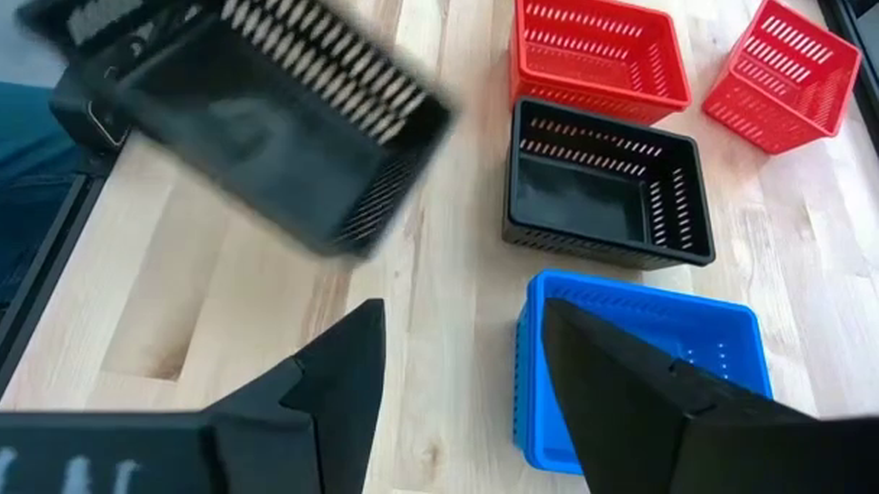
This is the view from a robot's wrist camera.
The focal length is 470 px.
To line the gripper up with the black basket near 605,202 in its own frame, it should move 14.6 cm right and 5.9 cm down.
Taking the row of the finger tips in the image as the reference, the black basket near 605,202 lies above it.
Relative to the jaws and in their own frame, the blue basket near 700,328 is 18.6 cm right, 12.1 cm down and 19.2 cm forward.
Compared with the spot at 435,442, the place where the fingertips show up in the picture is higher.
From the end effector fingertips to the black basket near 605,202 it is 33.4 cm.
